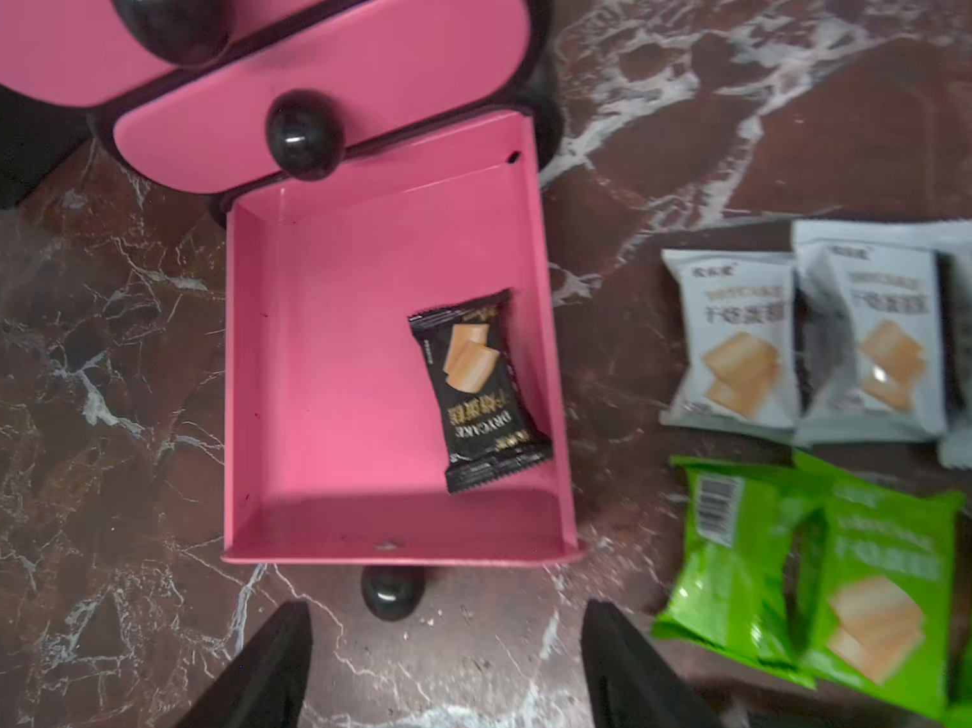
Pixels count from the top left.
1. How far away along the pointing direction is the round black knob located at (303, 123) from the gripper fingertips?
around 12.0 centimeters
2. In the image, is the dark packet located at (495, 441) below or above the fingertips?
above
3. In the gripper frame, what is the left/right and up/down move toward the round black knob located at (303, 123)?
left by 5.4 centimeters, up by 9.5 centimeters
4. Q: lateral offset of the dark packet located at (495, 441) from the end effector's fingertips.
right by 2.2 centimeters
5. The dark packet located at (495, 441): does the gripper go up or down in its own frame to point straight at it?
down
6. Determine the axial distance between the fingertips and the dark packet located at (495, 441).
around 10.0 centimeters
